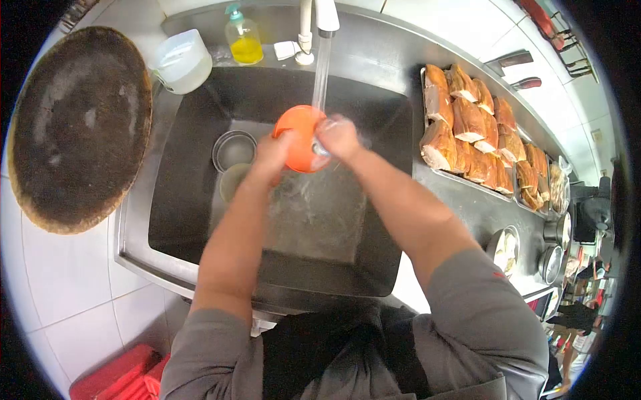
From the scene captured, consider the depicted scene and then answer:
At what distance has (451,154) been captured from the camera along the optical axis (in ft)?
1.065

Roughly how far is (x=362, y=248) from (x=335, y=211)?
6.67 inches

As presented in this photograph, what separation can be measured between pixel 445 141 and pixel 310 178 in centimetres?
48.5

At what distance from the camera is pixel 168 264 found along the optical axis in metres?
0.375

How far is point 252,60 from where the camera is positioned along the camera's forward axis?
421mm

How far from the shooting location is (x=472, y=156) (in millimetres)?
379

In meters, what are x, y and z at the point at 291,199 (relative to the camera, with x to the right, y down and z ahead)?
(-0.078, -0.018, 0.728)

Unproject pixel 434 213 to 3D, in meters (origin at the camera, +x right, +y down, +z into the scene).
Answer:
(0.170, 0.012, 0.253)

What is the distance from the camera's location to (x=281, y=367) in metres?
0.307

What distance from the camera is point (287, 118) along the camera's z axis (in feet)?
1.207

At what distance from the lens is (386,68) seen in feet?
1.471

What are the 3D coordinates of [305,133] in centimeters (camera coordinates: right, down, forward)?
(-1.6, -14.7, 40.5)

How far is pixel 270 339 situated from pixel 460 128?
618mm

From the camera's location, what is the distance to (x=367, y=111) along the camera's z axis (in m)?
0.566

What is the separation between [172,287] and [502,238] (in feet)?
2.773

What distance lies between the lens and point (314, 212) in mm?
730
